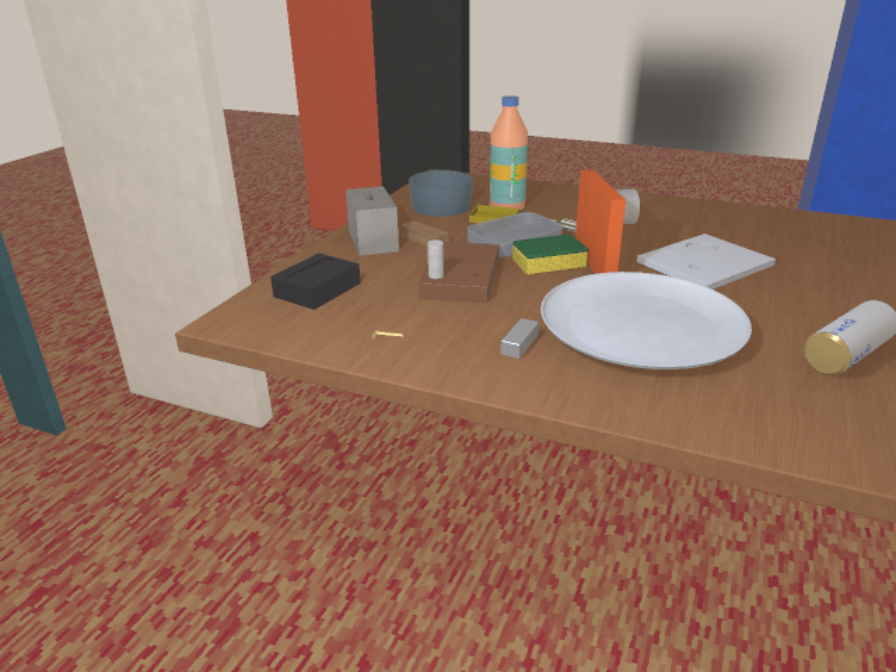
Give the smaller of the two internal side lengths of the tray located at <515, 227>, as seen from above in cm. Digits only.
9.6

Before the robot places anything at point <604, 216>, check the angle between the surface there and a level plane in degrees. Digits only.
89

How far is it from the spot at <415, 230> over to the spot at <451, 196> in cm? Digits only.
13.7

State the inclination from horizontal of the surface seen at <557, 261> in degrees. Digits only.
89

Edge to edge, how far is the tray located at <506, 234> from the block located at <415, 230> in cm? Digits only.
3.3

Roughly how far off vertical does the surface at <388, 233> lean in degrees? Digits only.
0

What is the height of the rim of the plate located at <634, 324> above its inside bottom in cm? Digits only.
1.7

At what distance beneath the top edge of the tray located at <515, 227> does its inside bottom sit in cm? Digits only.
2.1

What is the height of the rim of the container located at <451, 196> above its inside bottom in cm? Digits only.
5.1

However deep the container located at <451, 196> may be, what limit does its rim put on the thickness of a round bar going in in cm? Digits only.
11.0

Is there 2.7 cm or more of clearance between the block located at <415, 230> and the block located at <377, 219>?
No.

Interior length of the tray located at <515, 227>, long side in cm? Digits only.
14.0

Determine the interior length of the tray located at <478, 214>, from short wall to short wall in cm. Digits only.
7.8

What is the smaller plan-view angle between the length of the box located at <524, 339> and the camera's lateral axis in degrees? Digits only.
63

